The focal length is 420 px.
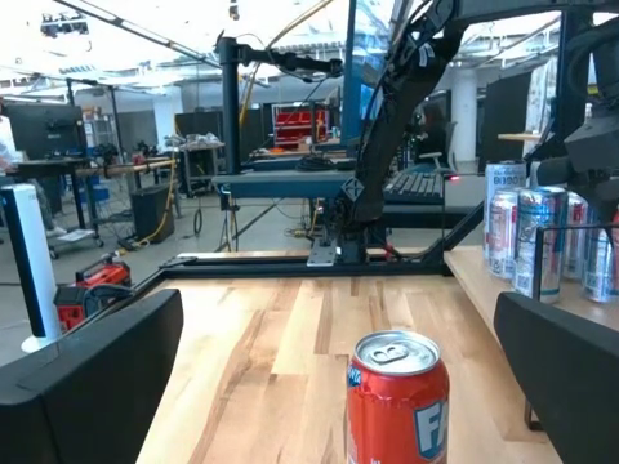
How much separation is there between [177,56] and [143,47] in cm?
39.6

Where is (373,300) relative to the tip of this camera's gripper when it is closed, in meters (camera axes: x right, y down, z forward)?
(0.092, 0.089, 0.553)

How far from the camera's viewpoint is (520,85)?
391.4 centimetres

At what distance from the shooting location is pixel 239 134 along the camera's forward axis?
129.5 centimetres

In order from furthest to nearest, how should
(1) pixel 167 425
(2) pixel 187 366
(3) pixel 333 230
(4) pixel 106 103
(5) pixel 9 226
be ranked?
(4) pixel 106 103 → (5) pixel 9 226 → (3) pixel 333 230 → (2) pixel 187 366 → (1) pixel 167 425

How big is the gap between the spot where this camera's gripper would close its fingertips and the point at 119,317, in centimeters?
5.4

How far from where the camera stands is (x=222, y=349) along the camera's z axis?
0.530 meters

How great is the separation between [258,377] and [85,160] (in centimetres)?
458.8

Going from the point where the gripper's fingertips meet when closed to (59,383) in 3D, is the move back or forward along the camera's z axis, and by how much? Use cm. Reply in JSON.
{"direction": "back", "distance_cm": 4.9}

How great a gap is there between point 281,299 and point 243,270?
14.6 cm

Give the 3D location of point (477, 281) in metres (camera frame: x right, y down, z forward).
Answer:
(0.238, 0.070, 0.592)

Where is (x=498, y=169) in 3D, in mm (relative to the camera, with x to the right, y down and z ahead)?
(287, -95, 638)

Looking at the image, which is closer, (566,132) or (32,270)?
(566,132)

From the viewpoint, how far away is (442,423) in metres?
0.252

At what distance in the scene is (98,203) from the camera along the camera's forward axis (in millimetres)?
4856

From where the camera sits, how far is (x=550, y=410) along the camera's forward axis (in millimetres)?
88

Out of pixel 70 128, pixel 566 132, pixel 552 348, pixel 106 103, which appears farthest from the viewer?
pixel 106 103

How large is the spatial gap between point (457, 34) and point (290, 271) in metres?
0.469

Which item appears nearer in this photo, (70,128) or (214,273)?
(214,273)

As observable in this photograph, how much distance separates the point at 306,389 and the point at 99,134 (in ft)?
17.440

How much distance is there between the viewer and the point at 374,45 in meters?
1.089

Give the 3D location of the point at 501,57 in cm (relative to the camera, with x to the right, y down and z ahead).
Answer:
(192.7, -175.9, 422.4)

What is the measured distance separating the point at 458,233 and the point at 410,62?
0.333m

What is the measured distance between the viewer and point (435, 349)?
0.864 feet

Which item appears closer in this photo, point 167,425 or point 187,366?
point 167,425

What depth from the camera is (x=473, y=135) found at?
175.98 inches

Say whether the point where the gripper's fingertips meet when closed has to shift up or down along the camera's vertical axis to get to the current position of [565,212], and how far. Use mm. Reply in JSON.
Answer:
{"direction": "up", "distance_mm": 45}
